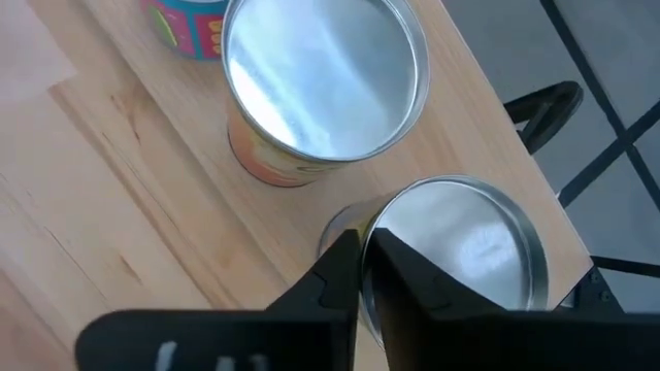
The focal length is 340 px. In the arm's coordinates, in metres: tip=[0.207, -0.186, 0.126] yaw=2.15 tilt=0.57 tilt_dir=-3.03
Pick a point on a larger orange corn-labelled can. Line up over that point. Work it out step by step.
Larger orange corn-labelled can: at (325, 83)
Spot straight below the gripper: (308, 239)
Offset right in the image ≈ -0.016 m (measured in the arm's xy plane; from this camera angle, the point appears right of the landing spot)
Offset up in the image ≈ 0.046 m
Image right, in the arm's axes = (cos(yaw), sin(yaw)) = (cos(2.15), sin(2.15)) = (-0.547, 0.837)
Image up, in the arm's axes = (-sin(yaw), cos(yaw)) = (-0.837, -0.547)
Move = offset right * image right + offset up * image up = -0.016 * (-0.547, 0.837) + 0.046 * (-0.837, -0.547) = (-0.030, -0.039) m
Target = tip + move = (0.207, -0.186) + (-0.030, -0.039) = (0.177, -0.225) m
Length of the move = sqrt((-0.030)^2 + (-0.039)^2) = 0.049 m
Lined up to begin with (within 0.02 m)? 0.049 >= 0.02, so no
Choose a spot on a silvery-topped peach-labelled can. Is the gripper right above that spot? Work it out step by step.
Silvery-topped peach-labelled can: at (465, 247)
Spot straight below the gripper: (308, 239)
Offset right in the image ≈ 0.036 m
Offset up in the image ≈ -0.002 m
Image right, in the arm's axes = (cos(yaw), sin(yaw)) = (cos(2.15), sin(2.15)) = (-0.547, 0.837)
Image up, in the arm's axes = (-sin(yaw), cos(yaw)) = (-0.837, -0.547)
Move = offset right * image right + offset up * image up = 0.036 * (-0.547, 0.837) + (-0.002) * (-0.837, -0.547) = (-0.018, 0.031) m
Target = tip + move = (0.207, -0.186) + (-0.018, 0.031) = (0.189, -0.155) m
Length of the move = sqrt((-0.018)^2 + 0.031^2) = 0.036 m
Lined up (within 0.02 m)? 0.036 >= 0.02, so no
